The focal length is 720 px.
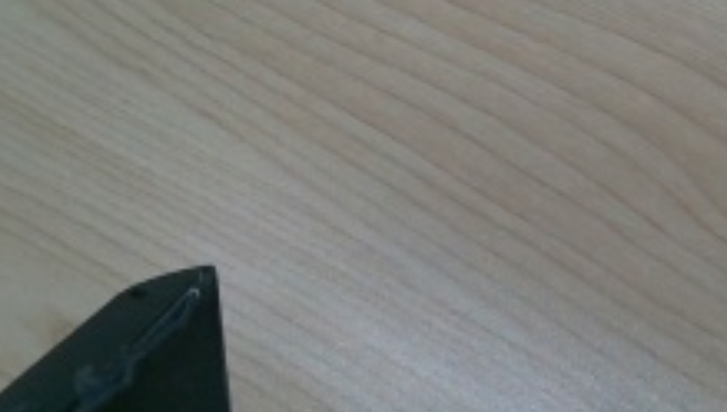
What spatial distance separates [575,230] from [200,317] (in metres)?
0.085

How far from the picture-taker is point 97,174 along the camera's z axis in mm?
171

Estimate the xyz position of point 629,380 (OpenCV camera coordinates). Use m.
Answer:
(0.049, 0.032, 0.126)

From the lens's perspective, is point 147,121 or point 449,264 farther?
point 147,121

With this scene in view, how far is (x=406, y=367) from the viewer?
13.3 cm

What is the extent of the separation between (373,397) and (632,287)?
5.5cm

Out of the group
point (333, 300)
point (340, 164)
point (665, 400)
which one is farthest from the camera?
point (340, 164)

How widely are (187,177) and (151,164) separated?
0.010 metres

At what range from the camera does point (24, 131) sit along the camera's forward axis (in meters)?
0.181

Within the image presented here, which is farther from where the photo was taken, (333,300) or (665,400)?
(333,300)

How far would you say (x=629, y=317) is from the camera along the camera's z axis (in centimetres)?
13.3

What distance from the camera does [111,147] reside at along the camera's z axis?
0.175 metres

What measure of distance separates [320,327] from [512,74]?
0.256ft

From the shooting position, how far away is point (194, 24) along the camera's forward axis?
0.646 ft

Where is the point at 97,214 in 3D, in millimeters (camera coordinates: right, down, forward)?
(-56, 2, 164)

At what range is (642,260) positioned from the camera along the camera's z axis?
139 mm

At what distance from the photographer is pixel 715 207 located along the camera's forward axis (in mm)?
145

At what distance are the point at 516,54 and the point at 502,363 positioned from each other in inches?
3.23

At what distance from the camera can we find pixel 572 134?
0.161 metres

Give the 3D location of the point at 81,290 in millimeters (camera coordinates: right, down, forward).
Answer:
(-56, 17, 153)

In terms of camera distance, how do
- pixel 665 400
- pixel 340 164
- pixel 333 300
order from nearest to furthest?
pixel 665 400 → pixel 333 300 → pixel 340 164

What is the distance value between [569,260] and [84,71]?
0.128 metres

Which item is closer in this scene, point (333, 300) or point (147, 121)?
point (333, 300)
